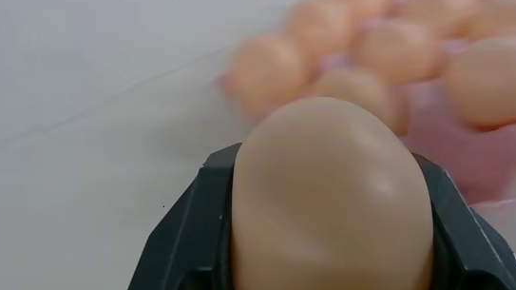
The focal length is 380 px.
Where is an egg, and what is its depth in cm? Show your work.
Location: (334, 236)
Endpoints: (232, 228), (432, 228)
Size in pixels = 432 − 232 = 200 px
Actual size ≈ 3.4 cm
Depth = focal length × actual size ÷ size in pixels = 380 × 3.4 ÷ 200 = 6.5 cm
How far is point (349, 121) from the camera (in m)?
0.069
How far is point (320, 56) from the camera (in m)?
0.174
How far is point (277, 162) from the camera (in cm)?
6.5
